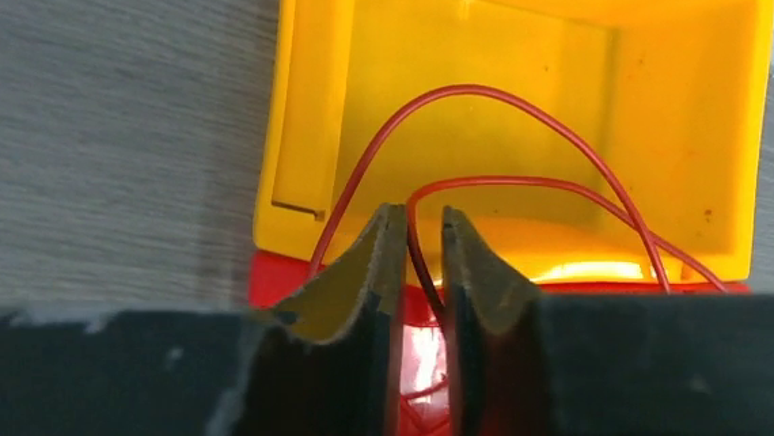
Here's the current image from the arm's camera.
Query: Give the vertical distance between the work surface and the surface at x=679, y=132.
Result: It's 4.7 cm up.
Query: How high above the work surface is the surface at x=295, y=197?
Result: Its height is 3.8 cm.
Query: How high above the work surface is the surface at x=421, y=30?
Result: Its height is 0.0 cm.
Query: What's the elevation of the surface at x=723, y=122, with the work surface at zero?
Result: Its height is 6.7 cm.
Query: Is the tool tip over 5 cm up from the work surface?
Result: yes
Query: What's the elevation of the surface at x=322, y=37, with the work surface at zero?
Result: It's 4.0 cm up.
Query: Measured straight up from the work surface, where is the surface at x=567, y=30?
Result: Its height is 0.0 cm.
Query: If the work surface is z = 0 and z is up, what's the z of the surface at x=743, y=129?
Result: It's 7.5 cm up.
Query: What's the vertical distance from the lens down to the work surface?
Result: The camera is at 21.3 cm.
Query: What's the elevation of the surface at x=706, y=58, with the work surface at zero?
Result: Its height is 5.8 cm.
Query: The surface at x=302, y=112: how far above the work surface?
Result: Its height is 3.7 cm.
